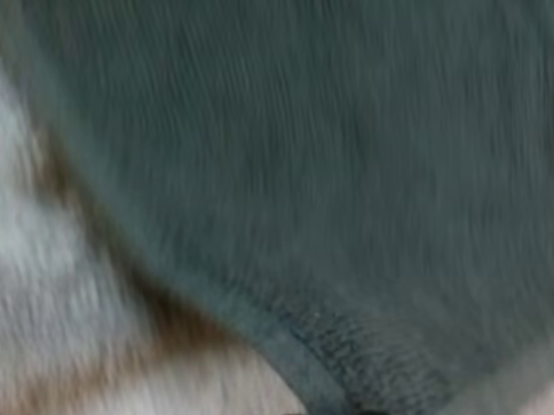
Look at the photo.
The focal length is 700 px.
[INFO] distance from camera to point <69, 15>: 11.1 cm
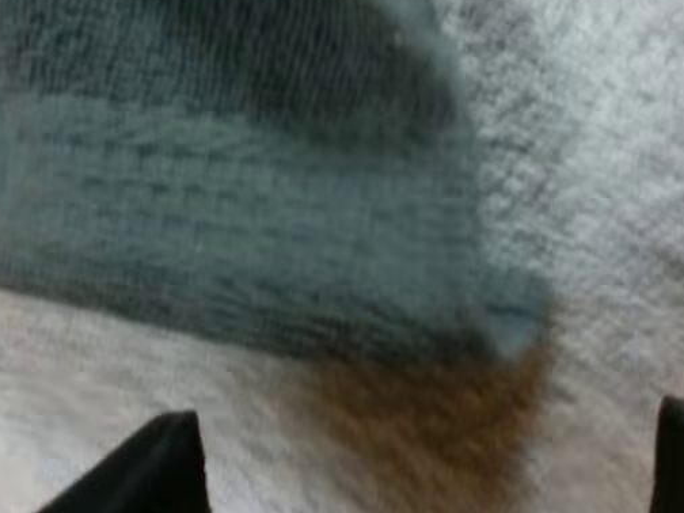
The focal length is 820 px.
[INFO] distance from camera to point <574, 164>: 13.3 cm
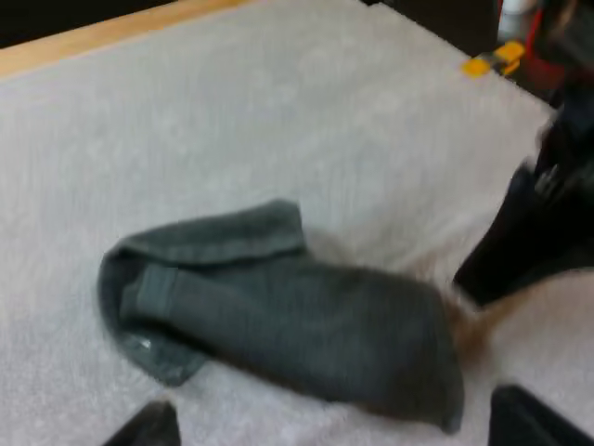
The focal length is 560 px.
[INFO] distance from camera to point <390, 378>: 32.1 cm
